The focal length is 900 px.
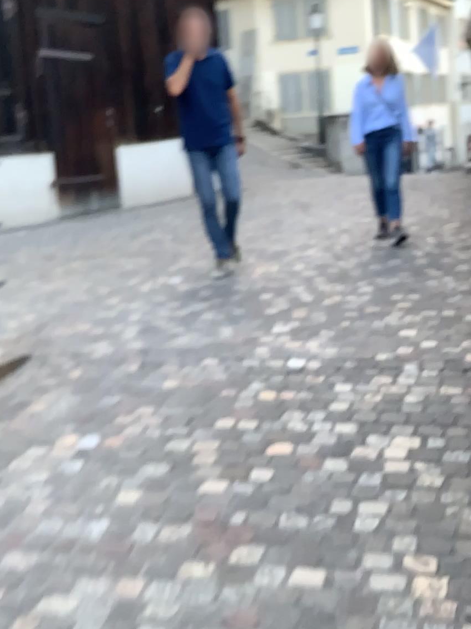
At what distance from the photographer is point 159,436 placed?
11.4ft

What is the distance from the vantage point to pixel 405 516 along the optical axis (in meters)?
2.73

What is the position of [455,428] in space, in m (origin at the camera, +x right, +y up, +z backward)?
(0.82, -0.42, -3.31)

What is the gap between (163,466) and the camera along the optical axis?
322 cm

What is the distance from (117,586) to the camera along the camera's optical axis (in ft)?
8.21

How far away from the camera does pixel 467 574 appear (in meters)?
2.39

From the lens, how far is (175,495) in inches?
118

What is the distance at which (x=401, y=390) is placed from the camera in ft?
12.3

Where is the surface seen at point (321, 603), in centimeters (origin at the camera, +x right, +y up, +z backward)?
(22, -75, -234)

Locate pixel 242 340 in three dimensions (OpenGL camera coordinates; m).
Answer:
(0.04, -0.13, -4.58)

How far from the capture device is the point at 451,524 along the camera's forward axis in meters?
2.65

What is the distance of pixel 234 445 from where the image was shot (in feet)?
11.0
